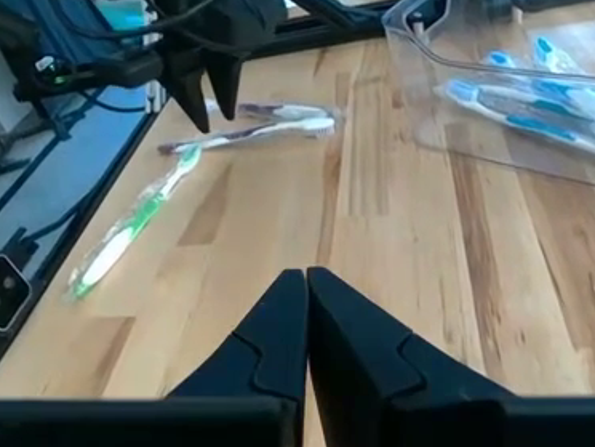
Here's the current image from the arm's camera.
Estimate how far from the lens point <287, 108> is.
Approximately 52.3 centimeters
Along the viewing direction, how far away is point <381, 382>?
Approximately 6.2 centimeters
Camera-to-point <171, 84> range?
Approximately 42.5 centimeters
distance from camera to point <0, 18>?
Approximately 65.9 centimeters
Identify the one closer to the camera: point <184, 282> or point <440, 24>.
Point <184, 282>
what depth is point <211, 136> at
Approximately 52.1 centimeters
